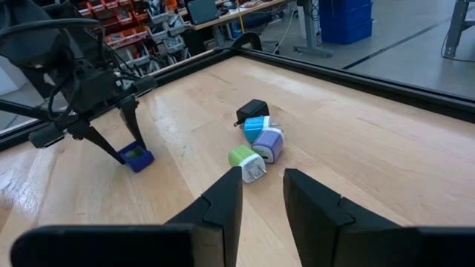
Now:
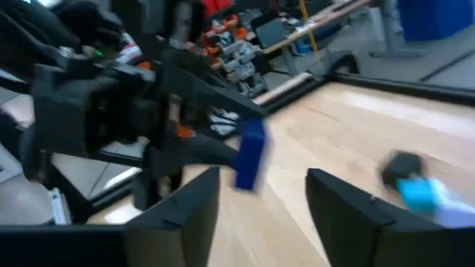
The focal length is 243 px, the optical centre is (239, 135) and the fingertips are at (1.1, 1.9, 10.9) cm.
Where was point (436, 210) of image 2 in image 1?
[259, 134]
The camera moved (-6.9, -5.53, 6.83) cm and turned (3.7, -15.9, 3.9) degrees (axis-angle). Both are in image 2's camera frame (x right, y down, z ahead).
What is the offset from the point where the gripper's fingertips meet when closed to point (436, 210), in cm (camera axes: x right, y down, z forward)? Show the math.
Same point in image 1: (259, 134)
Lens distortion: small
With the camera's turn undone = (259, 134) rotated by (-3.7, 15.9, -3.9) degrees = (331, 146)
Parallax in x = 331 - 436 = -105 px
Pixels from centre = 331 - 239 = 92 px
Depth = (focal length * move right - pixels from centre * move ahead) / parallax = (243 * (-6.9) - 92 * 6.83) / (-105) = (-1676.7 - 628.36) / (-105) = -2305.06 / (-105) = 22.0 cm
Right of the camera: about 18.0 cm
Down from the camera: about 6.8 cm
From the fingertips = (right, down, depth) - fingertips = (18.0, 6.8, 22.0) - (1.1, 1.9, 10.9) = (16.9, 4.9, 11.1) cm
If I closed now, would that point be between the fingertips? no
